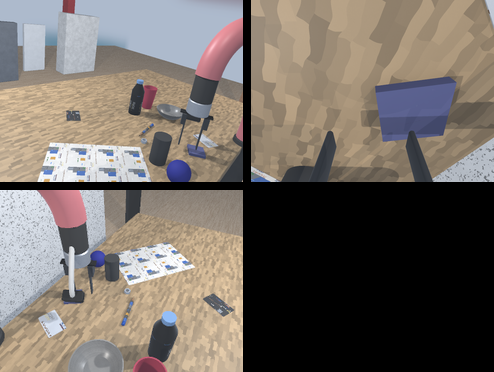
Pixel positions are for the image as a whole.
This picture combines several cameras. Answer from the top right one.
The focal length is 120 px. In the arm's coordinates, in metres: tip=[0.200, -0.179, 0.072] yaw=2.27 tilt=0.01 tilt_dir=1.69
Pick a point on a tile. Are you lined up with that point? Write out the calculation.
Tile: at (414, 108)
Going straight down, the gripper lands at: (370, 119)
Error right in the image: about 0.034 m
Error up in the image: about 0.021 m
Image right, in the arm's axes = (cos(yaw), sin(yaw)) = (cos(2.27), sin(2.27)) = (-0.644, 0.765)
Image up, in the arm's axes = (-sin(yaw), cos(yaw)) = (-0.765, -0.644)
Move = error right * image right + error up * image up = 0.034 * (-0.644, 0.765) + 0.021 * (-0.765, -0.644) = (-0.038, 0.012) m
Target = tip + move = (0.200, -0.179) + (-0.038, 0.012) = (0.162, -0.167) m
Distance to move = sqrt((-0.038)^2 + 0.012^2) = 0.040 m
Lined up (within 0.02 m)? 0.040 >= 0.02, so no
